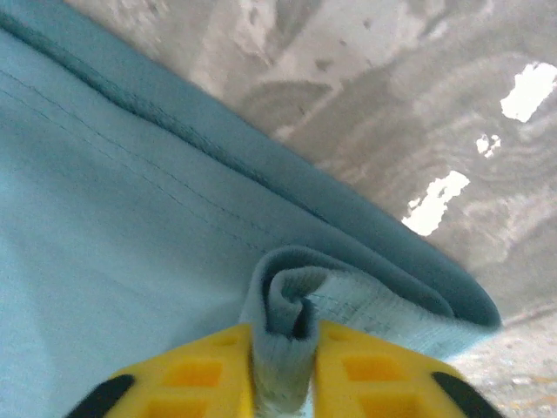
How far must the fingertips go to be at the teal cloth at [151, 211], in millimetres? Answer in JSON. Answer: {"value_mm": 54}
